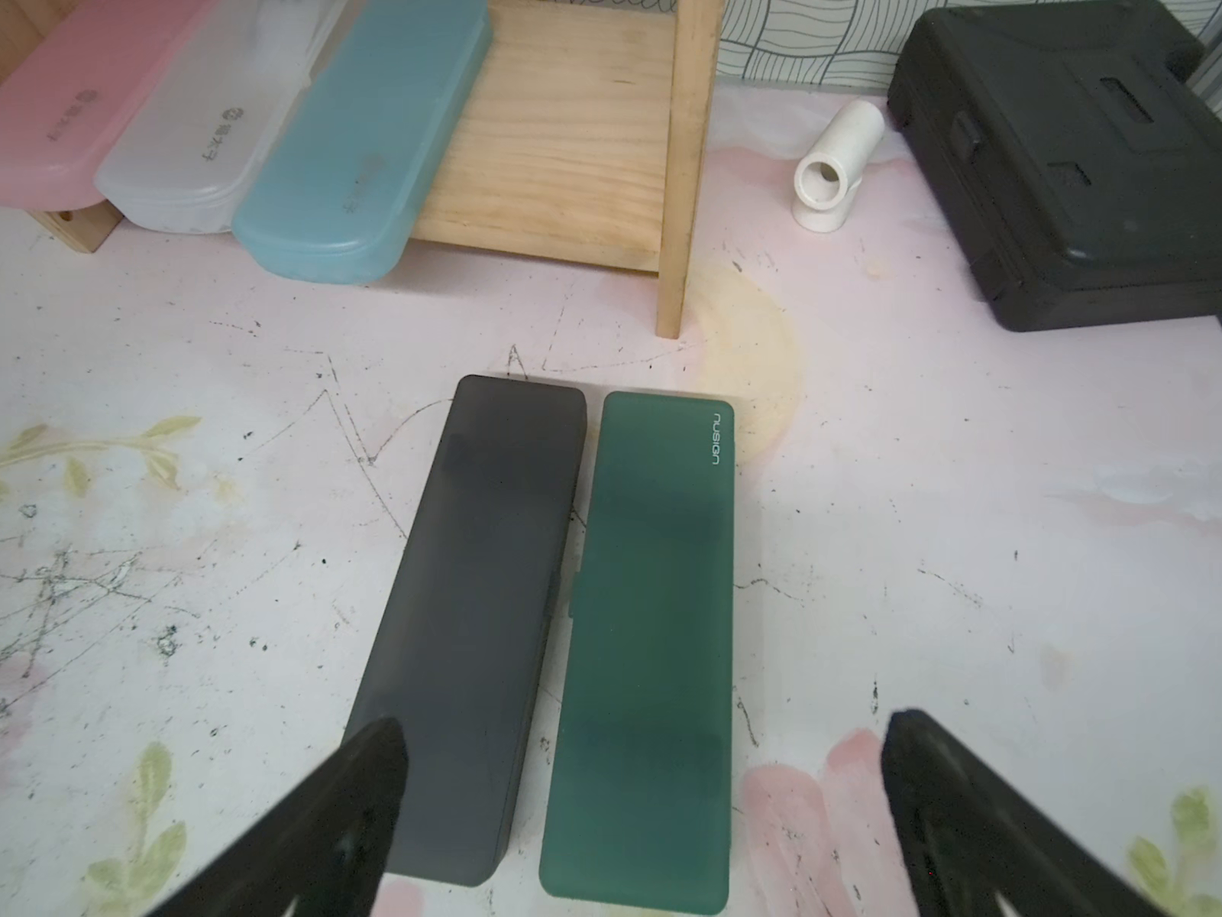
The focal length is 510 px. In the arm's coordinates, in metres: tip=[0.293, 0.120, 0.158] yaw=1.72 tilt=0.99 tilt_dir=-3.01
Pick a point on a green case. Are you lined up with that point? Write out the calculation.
Green case: pixel (639, 785)
Where the gripper would land if lowered straight down: (634, 755)
Gap right in the image ~ 0.002 m
Gap up in the image ~ -0.008 m
Image right, in the arm's axes = (cos(yaw), sin(yaw)) = (cos(1.72), sin(1.72)) = (-0.149, 0.989)
Image up, in the arm's axes = (-sin(yaw), cos(yaw)) = (-0.989, -0.149)
Move = gap right * image right + gap up * image up = 0.002 * (-0.149, 0.989) + (-0.008) * (-0.989, -0.149) = (0.008, 0.003) m
Goal = tip + move = (0.293, 0.120) + (0.008, 0.003) = (0.301, 0.123) m
Length of the move = sqrt(0.008**2 + 0.003**2) = 0.009 m
Lined up (within 0.02 m)? 0.009 < 0.02, so yes
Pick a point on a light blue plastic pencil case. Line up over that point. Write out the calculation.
Light blue plastic pencil case: pixel (328, 212)
Where the gripper would land if lowered straight down: (634, 755)
Gap right in the image ~ -0.146 m
Gap up in the image ~ 0.202 m
Image right, in the arm's axes = (cos(yaw), sin(yaw)) = (cos(1.72), sin(1.72)) = (-0.149, 0.989)
Image up, in the arm's axes = (-sin(yaw), cos(yaw)) = (-0.989, -0.149)
Move = gap right * image right + gap up * image up = -0.146 * (-0.149, 0.989) + 0.202 * (-0.989, -0.149) = (-0.178, -0.174) m
Goal = tip + move = (0.293, 0.120) + (-0.178, -0.174) = (0.115, -0.054) m
Length of the move = sqrt((-0.178)**2 + (-0.174)**2) = 0.249 m
Already lined up (within 0.02 m)? 0.249 >= 0.02, so no
